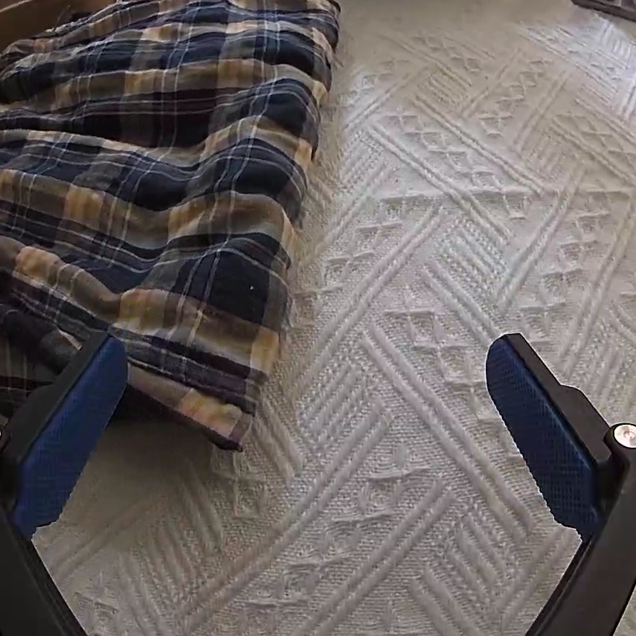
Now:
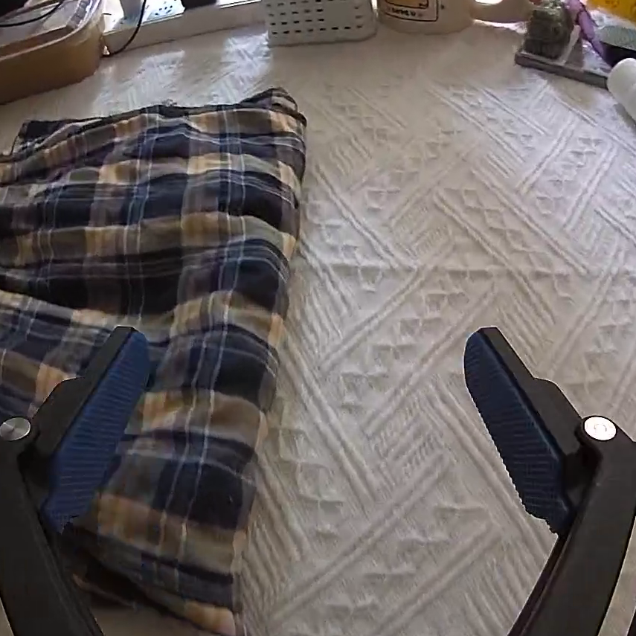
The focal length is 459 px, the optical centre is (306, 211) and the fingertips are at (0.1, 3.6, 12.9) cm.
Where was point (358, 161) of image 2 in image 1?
[456, 86]
